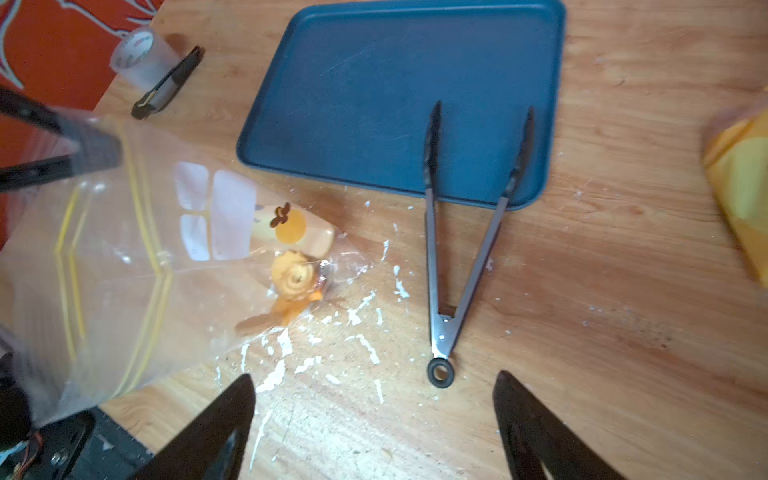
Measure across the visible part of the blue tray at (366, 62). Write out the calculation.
True span ~ 39.1 cm
Opposite edges: (267, 72), (555, 107)
Span in pixels = sqrt((555 - 267)**2 + (107 - 72)**2) = 290 px
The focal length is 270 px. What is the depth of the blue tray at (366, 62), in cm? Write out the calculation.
Depth = focal length * true span / span in pixels = 270 * 39.1 / 290 = 36.4 cm
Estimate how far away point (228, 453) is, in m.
0.081
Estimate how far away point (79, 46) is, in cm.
50.3
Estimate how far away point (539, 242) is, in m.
0.258
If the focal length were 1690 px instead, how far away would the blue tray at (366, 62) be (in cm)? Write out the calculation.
Depth = focal length * true span / span in pixels = 1690 * 39.1 / 290 = 227.9 cm
